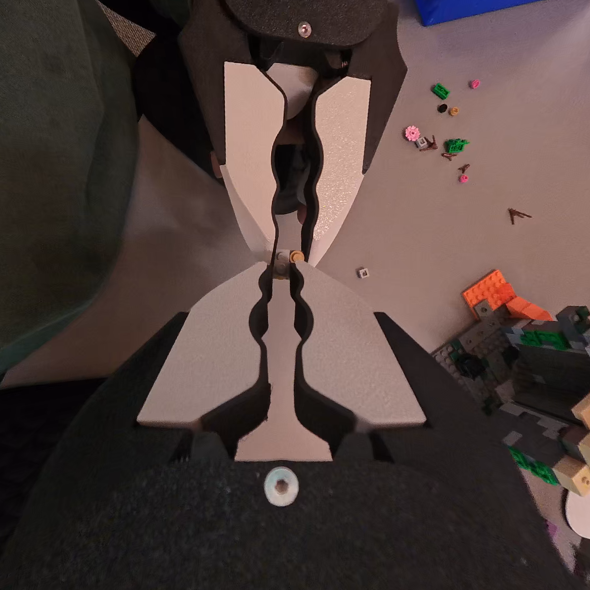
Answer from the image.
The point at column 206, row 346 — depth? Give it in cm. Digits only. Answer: 8
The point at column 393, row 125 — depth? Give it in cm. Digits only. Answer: 29
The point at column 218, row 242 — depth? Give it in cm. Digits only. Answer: 25
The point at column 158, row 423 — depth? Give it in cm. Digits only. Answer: 6
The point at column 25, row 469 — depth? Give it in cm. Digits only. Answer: 20
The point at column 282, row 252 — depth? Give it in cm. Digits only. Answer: 15
